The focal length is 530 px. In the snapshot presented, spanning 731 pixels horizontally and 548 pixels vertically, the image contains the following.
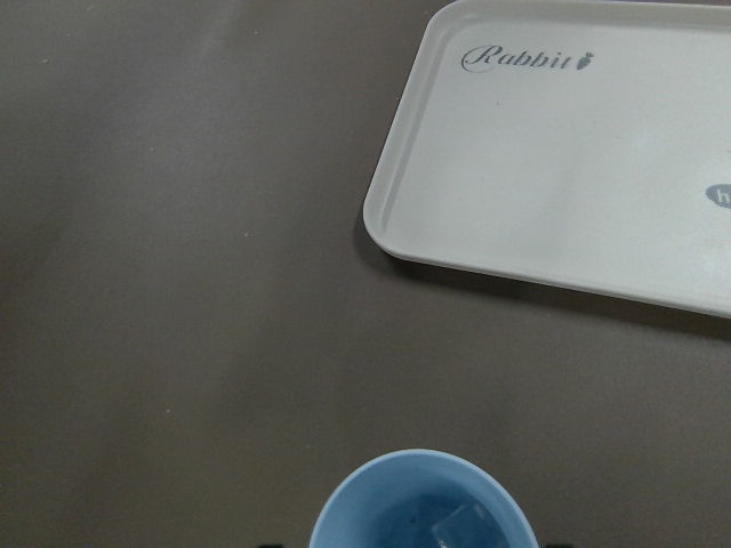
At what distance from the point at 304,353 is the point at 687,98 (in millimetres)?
283

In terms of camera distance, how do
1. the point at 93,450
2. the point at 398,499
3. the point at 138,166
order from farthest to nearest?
the point at 138,166 → the point at 93,450 → the point at 398,499

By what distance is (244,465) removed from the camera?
0.279 meters

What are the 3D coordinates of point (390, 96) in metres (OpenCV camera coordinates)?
(0.016, -0.126, 0.378)

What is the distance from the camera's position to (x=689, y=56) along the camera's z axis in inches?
13.51

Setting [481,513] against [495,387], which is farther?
[495,387]

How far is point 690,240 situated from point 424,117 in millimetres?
179

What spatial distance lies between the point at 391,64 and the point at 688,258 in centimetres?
23.9

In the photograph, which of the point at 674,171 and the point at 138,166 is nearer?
the point at 674,171

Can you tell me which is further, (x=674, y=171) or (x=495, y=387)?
(x=674, y=171)

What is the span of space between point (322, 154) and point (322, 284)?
10.0 centimetres

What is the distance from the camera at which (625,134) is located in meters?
0.326

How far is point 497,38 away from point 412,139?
0.106m

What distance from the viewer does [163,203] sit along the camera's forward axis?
37.2 centimetres

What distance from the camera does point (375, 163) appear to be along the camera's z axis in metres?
0.353

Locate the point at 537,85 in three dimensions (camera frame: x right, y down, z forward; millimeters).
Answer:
(115, -126, 356)

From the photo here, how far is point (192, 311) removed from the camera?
1.075 ft

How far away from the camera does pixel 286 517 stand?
0.263m

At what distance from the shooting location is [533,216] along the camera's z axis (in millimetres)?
312

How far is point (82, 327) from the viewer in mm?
337

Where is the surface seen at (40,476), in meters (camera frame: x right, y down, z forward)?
(-0.184, 0.115, 0.297)

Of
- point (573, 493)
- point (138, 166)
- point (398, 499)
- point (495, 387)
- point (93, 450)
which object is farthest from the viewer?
point (138, 166)

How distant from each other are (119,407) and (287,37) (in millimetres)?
305
